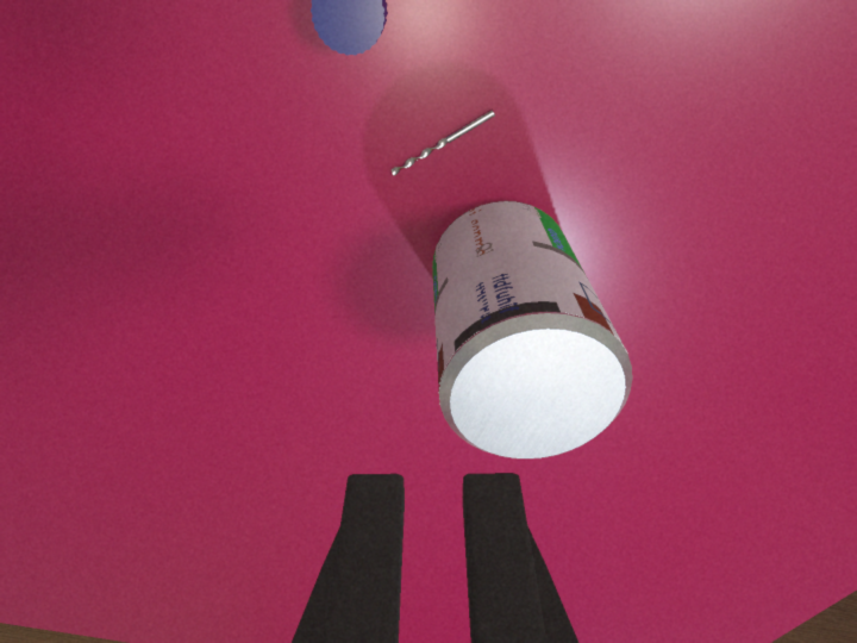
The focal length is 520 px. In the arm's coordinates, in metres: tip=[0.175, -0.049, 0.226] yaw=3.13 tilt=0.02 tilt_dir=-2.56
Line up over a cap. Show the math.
Cap: at (349, 24)
Going straight down, the gripper lands at: (422, 153)
Gap right in the picture ≈ -0.027 m
Gap up in the picture ≈ 0.057 m
Picture right, in the arm's axes = (cos(yaw), sin(yaw)) = (cos(3.13), sin(3.13)) = (-1.000, 0.012)
Picture up, in the arm's axes = (-sin(yaw), cos(yaw)) = (-0.012, -1.000)
Move = gap right × picture right + gap up × picture up = -0.027 × (-1.000, 0.012) + 0.057 × (-0.012, -1.000) = (0.026, -0.057) m
New position = tip + move = (0.175, -0.049) + (0.026, -0.057) = (0.201, -0.106) m
Length of the move = √(0.026² + (-0.057)²) = 0.063 m
Lined up to begin with (within 0.02 m)? 0.063 ≥ 0.02, so no
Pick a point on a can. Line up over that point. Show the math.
Can: at (521, 336)
Going straight down, the gripper lands at: (422, 153)
Gap right in the picture ≈ 0.033 m
Gap up in the picture ≈ -0.031 m
Picture right, in the arm's axes = (cos(yaw), sin(yaw)) = (cos(3.13), sin(3.13)) = (-1.000, 0.012)
Picture up, in the arm's axes = (-sin(yaw), cos(yaw)) = (-0.012, -1.000)
Move = gap right × picture right + gap up × picture up = 0.033 × (-1.000, 0.012) + (-0.031) × (-0.012, -1.000) = (-0.033, 0.031) m
New position = tip + move = (0.175, -0.049) + (-0.033, 0.031) = (0.142, -0.018) m
Length of the move = √((-0.033)² + 0.031²) = 0.045 m
Lined up to begin with (within 0.02 m)? 0.045 ≥ 0.02, so no
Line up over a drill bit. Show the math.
Drill bit: at (446, 139)
Going straight down, the gripper lands at: (422, 153)
Gap right in the picture ≈ 0.012 m
Gap up in the picture ≈ 0.006 m
Picture right, in the arm's axes = (cos(yaw), sin(yaw)) = (cos(3.13), sin(3.13)) = (-1.000, 0.012)
Picture up, in the arm's axes = (-sin(yaw), cos(yaw)) = (-0.012, -1.000)
Move = gap right × picture right + gap up × picture up = 0.012 × (-1.000, 0.012) + 0.006 × (-0.012, -1.000) = (-0.012, -0.006) m
New position = tip + move = (0.175, -0.049) + (-0.012, -0.006) = (0.163, -0.055) m
Length of the move = √((-0.012)² + (-0.006)²) = 0.013 m
Lined up to begin with (within 0.02 m)? 0.013 < 0.02, so yes
